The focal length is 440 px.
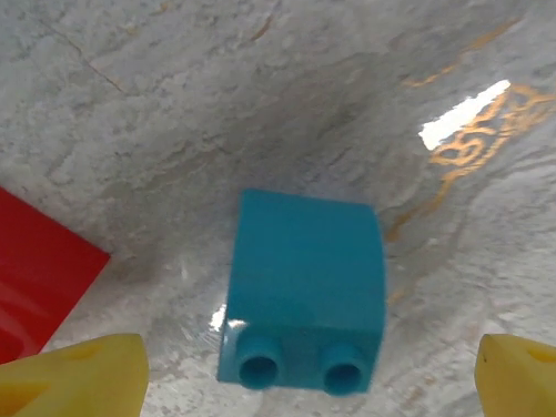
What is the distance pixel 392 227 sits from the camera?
10.7cm

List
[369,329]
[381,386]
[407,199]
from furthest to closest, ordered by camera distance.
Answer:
[381,386] > [407,199] > [369,329]

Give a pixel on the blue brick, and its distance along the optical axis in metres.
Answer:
(305, 288), 0.085 metres

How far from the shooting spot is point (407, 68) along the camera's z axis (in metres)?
0.093

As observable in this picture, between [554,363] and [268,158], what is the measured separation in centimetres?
6.9

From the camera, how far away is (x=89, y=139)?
9.8cm

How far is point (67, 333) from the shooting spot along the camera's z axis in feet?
0.383

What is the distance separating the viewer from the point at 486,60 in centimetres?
9.3

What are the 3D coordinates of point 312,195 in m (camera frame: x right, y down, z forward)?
(0.008, -0.003, 0.104)

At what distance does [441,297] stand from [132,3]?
0.334 feet

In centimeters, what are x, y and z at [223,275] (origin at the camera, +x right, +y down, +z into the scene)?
(-1.4, 1.7, 11.2)

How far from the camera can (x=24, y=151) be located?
9.9 centimetres

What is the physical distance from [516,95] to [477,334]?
66mm

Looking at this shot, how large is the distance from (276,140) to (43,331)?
0.065 meters

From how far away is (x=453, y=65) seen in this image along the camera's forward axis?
93 millimetres

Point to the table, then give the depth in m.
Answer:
(167, 39), 0.091 m

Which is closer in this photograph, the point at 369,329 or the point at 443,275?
the point at 369,329

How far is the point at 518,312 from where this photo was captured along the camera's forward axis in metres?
0.117
